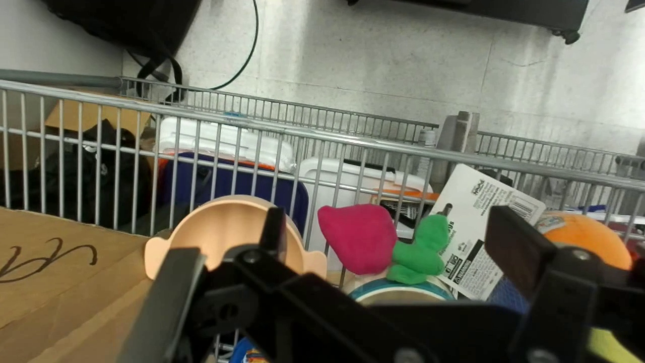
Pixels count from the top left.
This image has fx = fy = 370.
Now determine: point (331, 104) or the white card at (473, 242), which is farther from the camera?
Probably point (331, 104).
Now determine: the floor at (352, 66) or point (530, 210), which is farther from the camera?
Probably the floor at (352, 66).
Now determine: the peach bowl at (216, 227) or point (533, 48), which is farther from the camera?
Probably point (533, 48).
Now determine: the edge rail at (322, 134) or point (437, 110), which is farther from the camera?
Probably point (437, 110).
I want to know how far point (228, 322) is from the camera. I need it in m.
0.106 metres from the camera.
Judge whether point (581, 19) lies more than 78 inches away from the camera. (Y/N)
N
